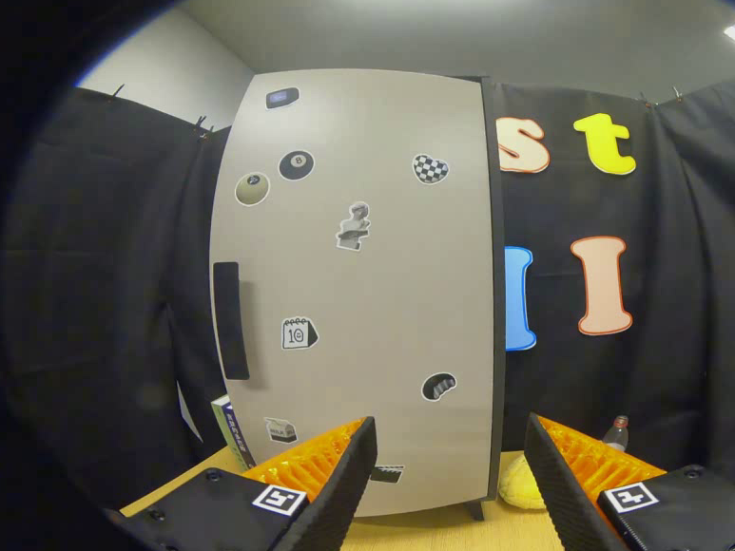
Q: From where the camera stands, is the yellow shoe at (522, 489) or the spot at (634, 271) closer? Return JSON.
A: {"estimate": "yellow shoe at (522, 489)"}
